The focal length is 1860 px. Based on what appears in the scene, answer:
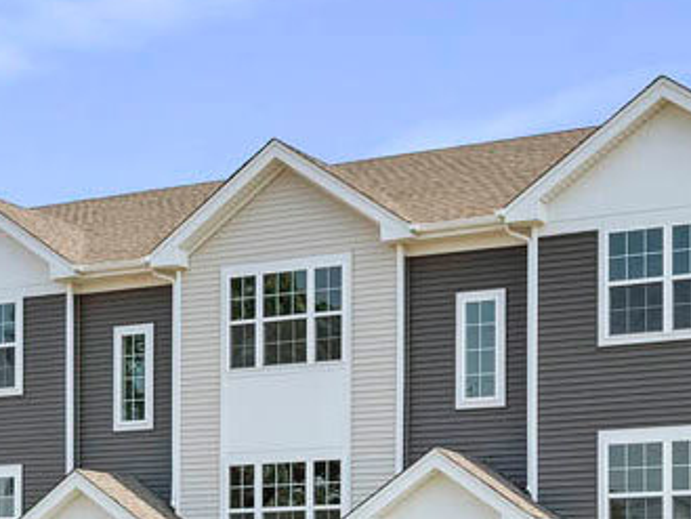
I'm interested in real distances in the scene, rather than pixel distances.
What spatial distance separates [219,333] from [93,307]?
2.51 metres

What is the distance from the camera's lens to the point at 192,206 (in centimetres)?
2976

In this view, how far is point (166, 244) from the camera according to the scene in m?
27.3

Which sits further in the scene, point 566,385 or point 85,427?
point 85,427

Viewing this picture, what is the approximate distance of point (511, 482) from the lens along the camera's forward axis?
24.5 meters

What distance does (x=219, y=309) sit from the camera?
2728 centimetres

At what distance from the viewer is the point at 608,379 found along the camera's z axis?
2389 centimetres

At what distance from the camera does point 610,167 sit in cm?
2419

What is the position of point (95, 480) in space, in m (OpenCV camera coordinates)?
(-3.55, 3.15, 26.97)

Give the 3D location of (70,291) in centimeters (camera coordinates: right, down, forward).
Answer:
(-415, 48, 2873)

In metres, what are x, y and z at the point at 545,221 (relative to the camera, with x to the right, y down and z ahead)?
(2.63, -0.50, 24.48)

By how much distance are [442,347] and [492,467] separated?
1.82 m

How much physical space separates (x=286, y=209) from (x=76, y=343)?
4206 millimetres

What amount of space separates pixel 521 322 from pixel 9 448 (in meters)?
8.86

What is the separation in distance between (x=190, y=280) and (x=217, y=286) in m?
0.49

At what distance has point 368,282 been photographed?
1026 inches

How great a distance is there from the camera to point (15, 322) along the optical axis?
29.4m

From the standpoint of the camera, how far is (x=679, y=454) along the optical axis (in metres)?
23.3

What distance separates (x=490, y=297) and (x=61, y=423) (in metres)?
7.39

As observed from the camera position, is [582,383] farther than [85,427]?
No
